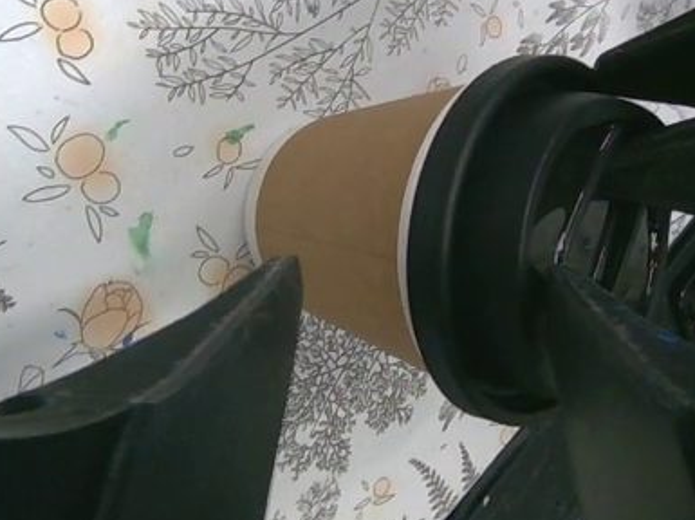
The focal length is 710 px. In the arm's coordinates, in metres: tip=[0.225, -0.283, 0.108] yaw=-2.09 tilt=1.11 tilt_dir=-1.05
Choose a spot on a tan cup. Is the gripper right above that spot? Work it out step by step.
Tan cup: at (334, 185)
Going straight down, the gripper lands at: (419, 278)
Gap right in the picture ≈ 0.005 m (measured in the arm's xy plane; from this camera angle, the point appears left of the landing spot)
Gap up in the picture ≈ 0.019 m
Picture right, in the arm's axes = (cos(yaw), sin(yaw)) = (cos(-2.09), sin(-2.09)) = (-0.496, -0.868)
Picture up, in the arm's axes = (-sin(yaw), cos(yaw)) = (0.868, -0.496)
Move = gap right × picture right + gap up × picture up = 0.005 × (-0.496, -0.868) + 0.019 × (0.868, -0.496) = (0.014, -0.014) m
Goal = tip + move = (0.225, -0.283) + (0.014, -0.014) = (0.239, -0.297) m
Length of the move = √(0.014² + (-0.014)²) = 0.01980 m
Lined up (within 0.02 m)? 0.01980 < 0.02, so yes
